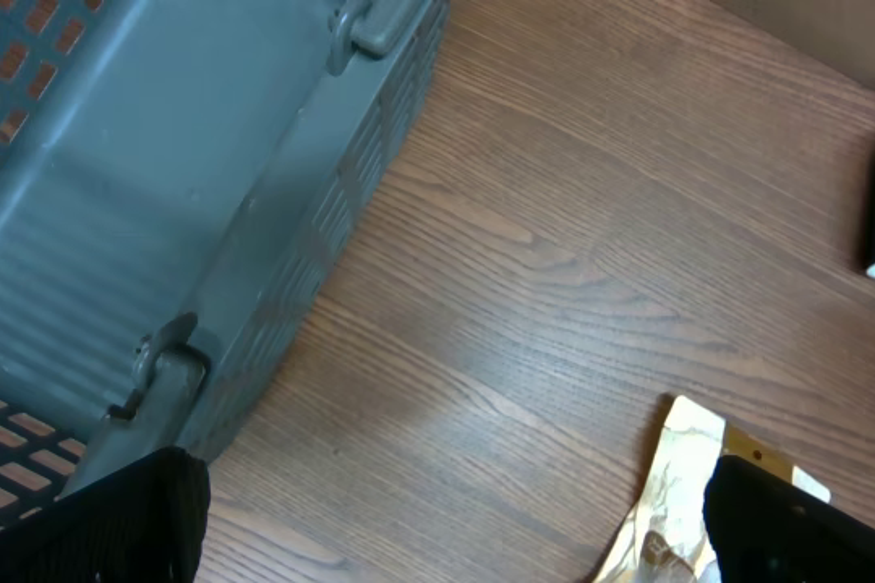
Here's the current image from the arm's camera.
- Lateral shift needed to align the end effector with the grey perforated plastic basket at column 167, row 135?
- 21.3 cm to the left.
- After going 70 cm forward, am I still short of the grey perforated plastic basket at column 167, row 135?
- No.
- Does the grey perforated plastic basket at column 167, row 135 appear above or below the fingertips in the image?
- Above.
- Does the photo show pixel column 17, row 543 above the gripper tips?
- No.
